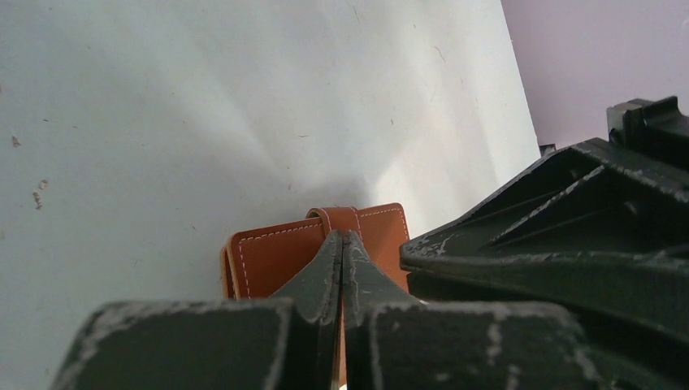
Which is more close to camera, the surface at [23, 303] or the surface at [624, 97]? the surface at [23, 303]
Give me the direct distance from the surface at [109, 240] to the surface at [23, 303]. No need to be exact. Looks like 1 inch.
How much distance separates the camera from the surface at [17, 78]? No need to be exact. It's about 4 inches away.
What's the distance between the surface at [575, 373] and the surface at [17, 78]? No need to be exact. About 5 inches, straight-line.
